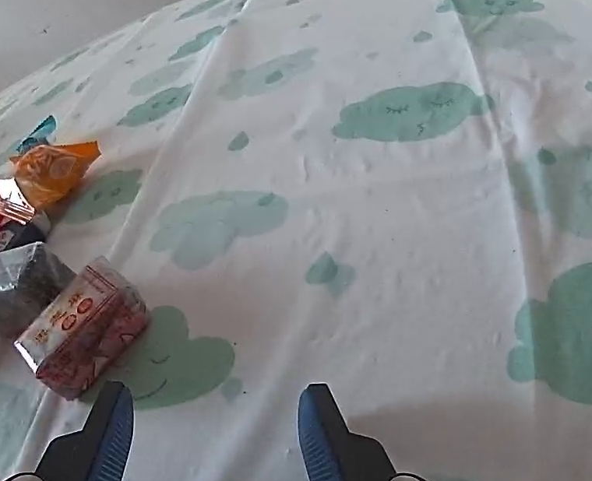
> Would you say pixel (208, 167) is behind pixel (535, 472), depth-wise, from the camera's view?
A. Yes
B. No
A. Yes
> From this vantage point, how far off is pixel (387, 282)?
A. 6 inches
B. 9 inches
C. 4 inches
A. 6 inches
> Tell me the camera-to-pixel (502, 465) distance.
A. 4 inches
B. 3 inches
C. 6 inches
A. 4 inches
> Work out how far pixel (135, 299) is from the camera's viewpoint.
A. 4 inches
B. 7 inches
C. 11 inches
B. 7 inches
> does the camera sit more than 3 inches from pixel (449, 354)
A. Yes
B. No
A. Yes
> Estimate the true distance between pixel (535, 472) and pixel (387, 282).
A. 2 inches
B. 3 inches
B. 3 inches
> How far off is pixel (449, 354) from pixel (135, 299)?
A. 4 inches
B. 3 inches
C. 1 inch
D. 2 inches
A. 4 inches
